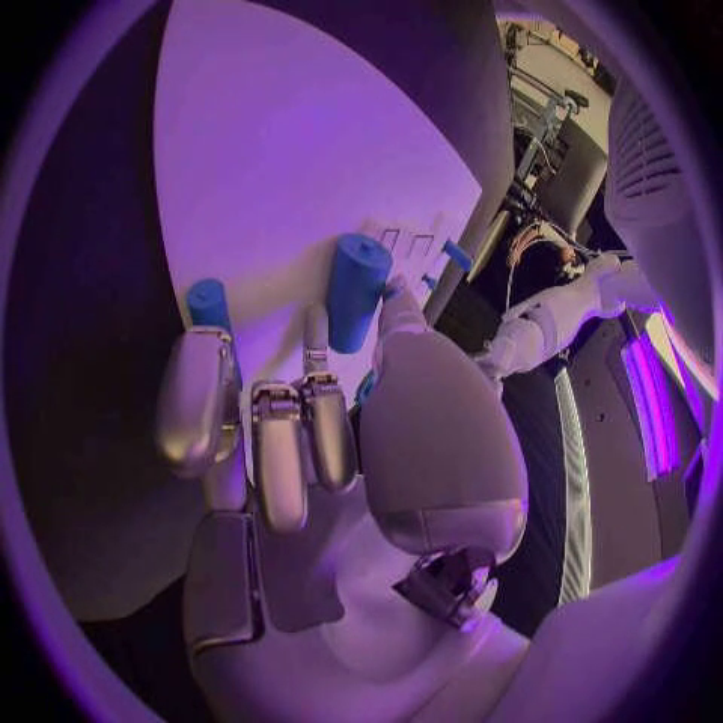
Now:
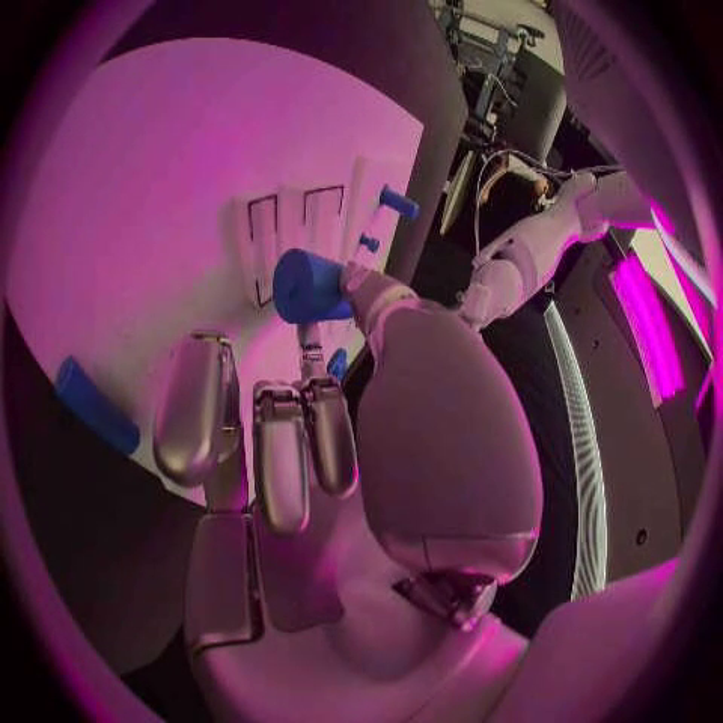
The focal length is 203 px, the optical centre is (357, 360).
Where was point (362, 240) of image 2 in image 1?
[424, 278]
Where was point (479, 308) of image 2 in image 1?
[505, 358]
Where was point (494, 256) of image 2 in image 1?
[522, 316]
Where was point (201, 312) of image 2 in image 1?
[317, 295]
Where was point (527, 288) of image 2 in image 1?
[547, 349]
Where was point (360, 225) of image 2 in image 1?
[426, 266]
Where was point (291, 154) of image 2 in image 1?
[406, 197]
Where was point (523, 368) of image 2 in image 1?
[529, 428]
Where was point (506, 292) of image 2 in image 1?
[529, 350]
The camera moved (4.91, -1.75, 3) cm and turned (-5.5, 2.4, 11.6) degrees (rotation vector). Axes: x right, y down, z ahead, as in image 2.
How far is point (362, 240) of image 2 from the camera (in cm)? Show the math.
In image 1: (424, 278)
Lens distortion: too large to triangulate
Depth by eye ≈ 20.8 cm
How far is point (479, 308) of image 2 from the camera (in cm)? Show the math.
In image 1: (505, 358)
Lens distortion: too large to triangulate
Depth by eye ≈ 28.8 cm
